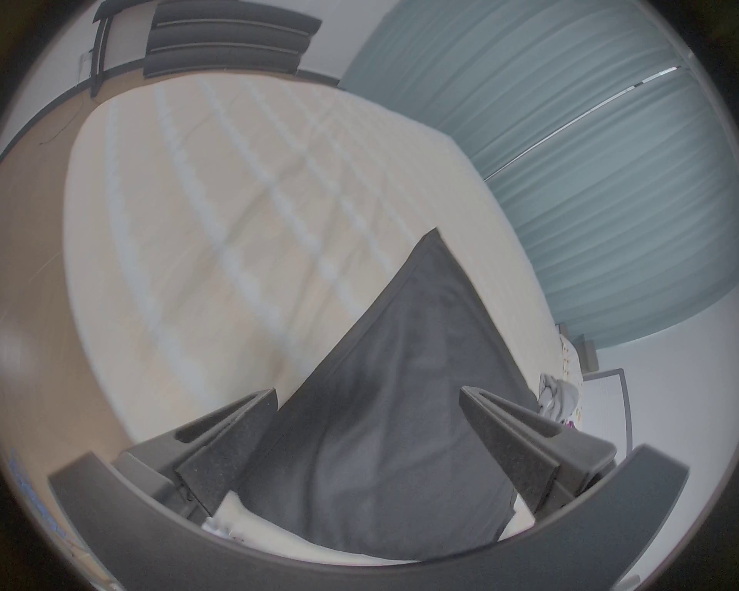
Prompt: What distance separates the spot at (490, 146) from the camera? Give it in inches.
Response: 39.4 in

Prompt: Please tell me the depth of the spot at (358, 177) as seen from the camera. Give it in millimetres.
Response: 278 mm

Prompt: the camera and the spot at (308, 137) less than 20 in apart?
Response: yes

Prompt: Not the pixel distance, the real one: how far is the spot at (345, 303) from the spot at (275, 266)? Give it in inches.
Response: 3.0 in

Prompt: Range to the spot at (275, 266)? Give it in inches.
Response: 6.6 in

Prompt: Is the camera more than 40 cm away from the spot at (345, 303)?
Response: no

